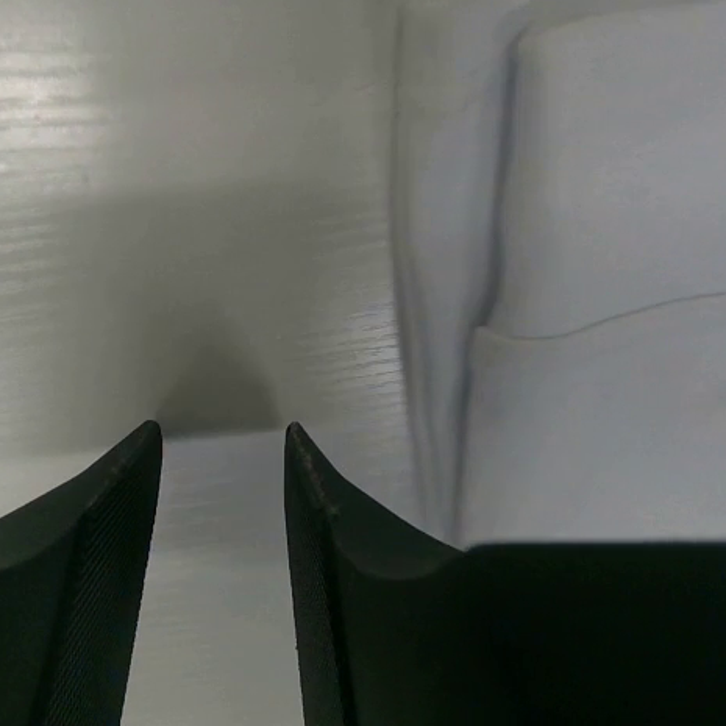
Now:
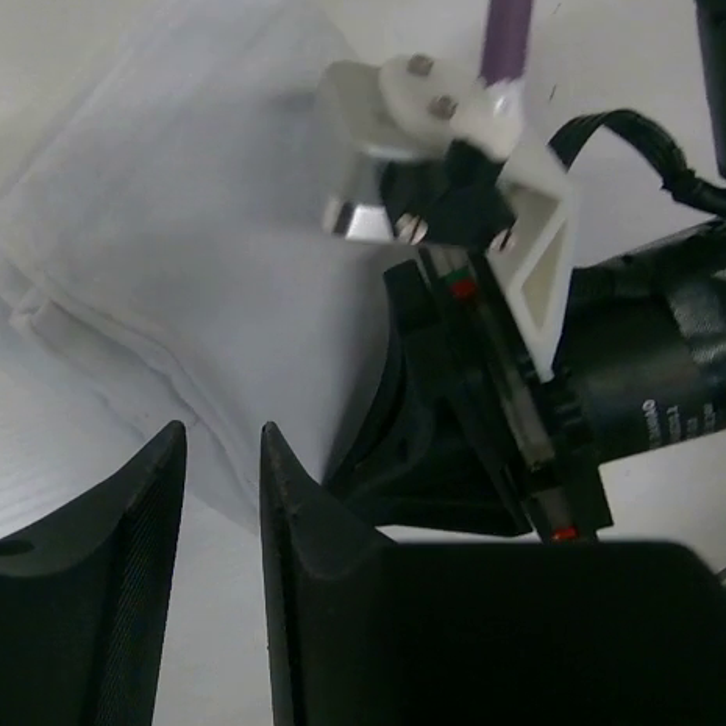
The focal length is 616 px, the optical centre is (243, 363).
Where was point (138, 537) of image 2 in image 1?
on the gripper
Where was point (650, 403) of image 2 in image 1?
moved
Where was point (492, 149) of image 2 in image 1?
out of view
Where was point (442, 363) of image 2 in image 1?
moved
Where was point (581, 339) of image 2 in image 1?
moved
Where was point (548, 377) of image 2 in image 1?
moved
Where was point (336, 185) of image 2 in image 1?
moved
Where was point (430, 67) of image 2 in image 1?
moved
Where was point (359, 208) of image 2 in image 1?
moved
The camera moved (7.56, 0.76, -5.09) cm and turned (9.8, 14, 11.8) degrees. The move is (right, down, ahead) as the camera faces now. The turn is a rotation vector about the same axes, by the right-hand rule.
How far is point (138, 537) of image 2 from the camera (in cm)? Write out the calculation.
Same point in image 1: it moves with the camera, so can't triangulate
Depth by eye: about 9.1 cm
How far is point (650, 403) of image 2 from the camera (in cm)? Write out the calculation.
Same point in image 1: it moved, so can't triangulate
Depth by eye: about 15.6 cm
